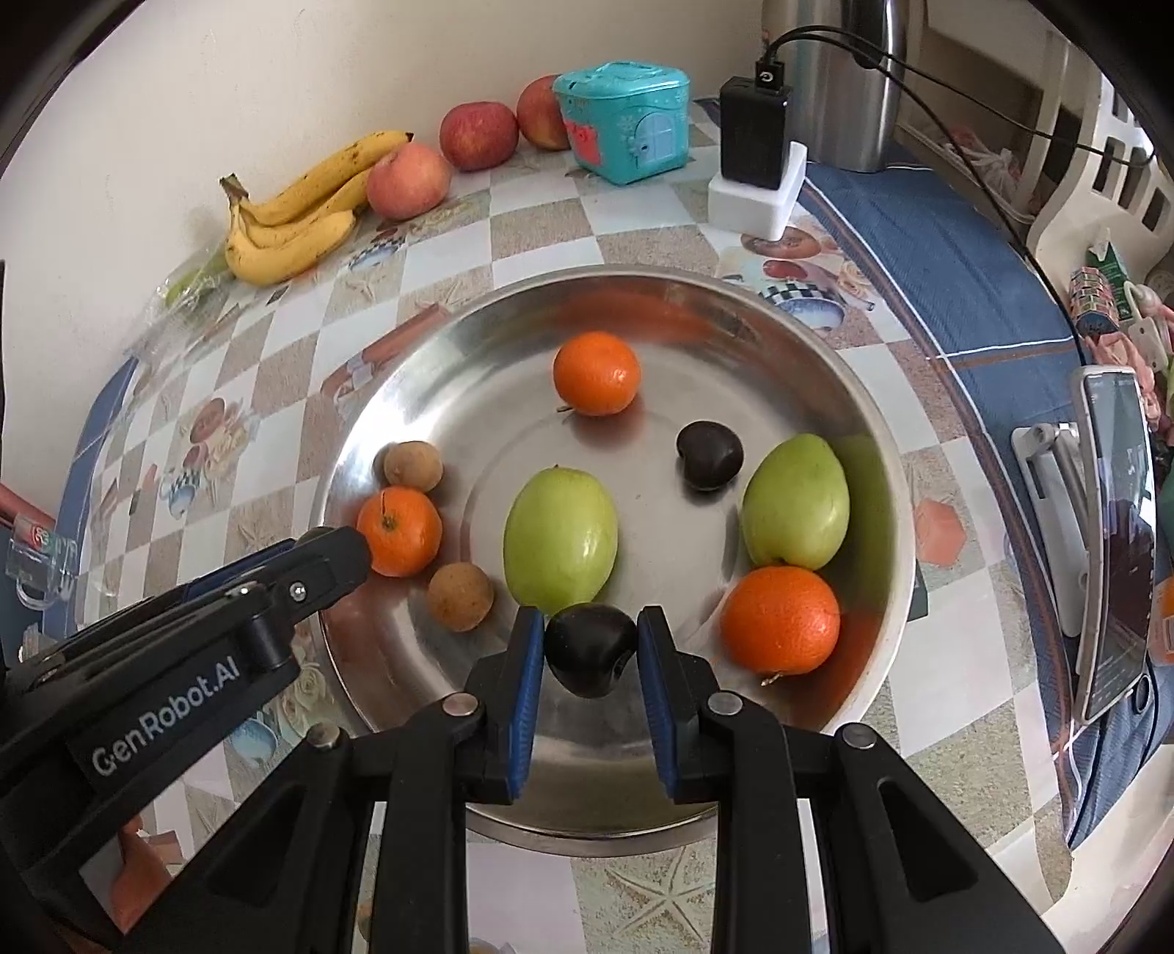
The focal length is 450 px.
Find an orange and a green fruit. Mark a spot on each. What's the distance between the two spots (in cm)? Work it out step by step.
Orange: pixel (780, 617), depth ≈ 12.1 cm
Green fruit: pixel (560, 525), depth ≈ 14.1 cm
Offset across the image ≈ 7.0 cm
Depth offset = 14.1 - 12.1 = 2.0 cm
Total distance = sqrt(offset across the image^2 + depth offset^2) = sqrt(7.0^2 + 2.0^2) = 7.3 cm
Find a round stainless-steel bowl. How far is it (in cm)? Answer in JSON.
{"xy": [470, 385], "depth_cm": 20.6}
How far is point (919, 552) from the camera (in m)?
0.147
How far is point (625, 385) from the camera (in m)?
0.174
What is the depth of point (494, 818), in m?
0.114
